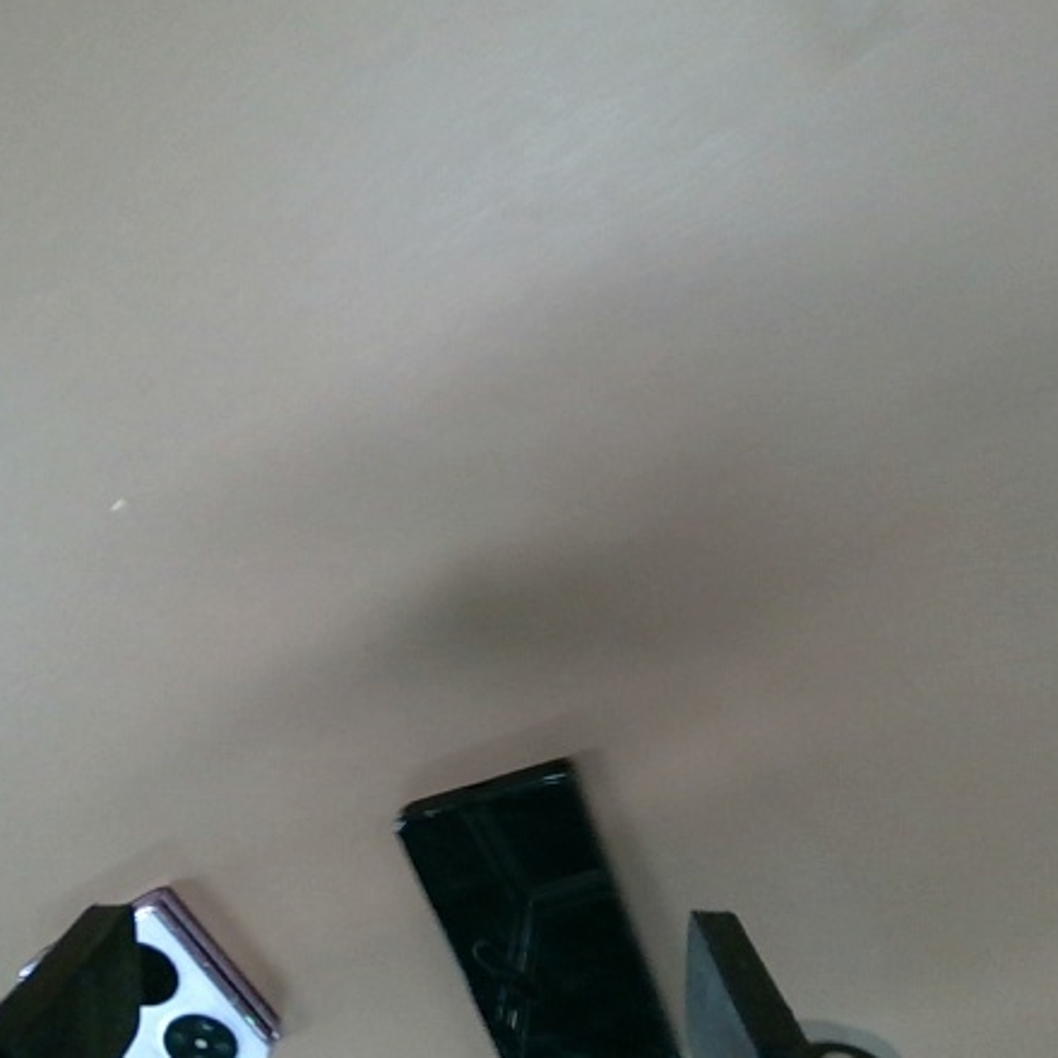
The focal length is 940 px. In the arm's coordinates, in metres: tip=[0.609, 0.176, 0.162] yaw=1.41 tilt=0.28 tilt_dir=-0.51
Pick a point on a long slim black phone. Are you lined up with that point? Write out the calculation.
Long slim black phone: at (544, 941)
Where the gripper would land: (490, 592)
Offset right in the picture ≈ 0.021 m
Offset up in the picture ≈ -0.138 m
Picture right, in the arm's axes = (cos(yaw), sin(yaw)) = (cos(1.41), sin(1.41)) = (0.160, 0.987)
Picture up, in the arm's axes = (-sin(yaw), cos(yaw)) = (-0.987, 0.160)
Move = offset right × picture right + offset up × picture up = 0.021 × (0.160, 0.987) + (-0.138) × (-0.987, 0.160) = (0.140, -0.001) m
Target = tip + move = (0.609, 0.176) + (0.140, -0.001) = (0.749, 0.175) m
Distance to move = √(0.140² + (-0.001)²) = 0.140 m
Lined up (within 0.02 m)? 0.140 ≥ 0.02, so no
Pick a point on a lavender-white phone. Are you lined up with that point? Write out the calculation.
Lavender-white phone: at (188, 1032)
Where the gripper would land: (490, 592)
Offset right in the picture ≈ -0.123 m
Offset up in the picture ≈ -0.189 m
Picture right, in the arm's axes = (cos(yaw), sin(yaw)) = (cos(1.41), sin(1.41)) = (0.160, 0.987)
Picture up, in the arm's axes = (-sin(yaw), cos(yaw)) = (-0.987, 0.160)
Move = offset right × picture right + offset up × picture up = -0.123 × (0.160, 0.987) + (-0.189) × (-0.987, 0.160) = (0.167, -0.152) m
Target = tip + move = (0.609, 0.176) + (0.167, -0.152) = (0.776, 0.024) m
Distance to move = √(0.167² + (-0.152)²) = 0.226 m
Lined up (within 0.02 m)? 0.226 ≥ 0.02, so no
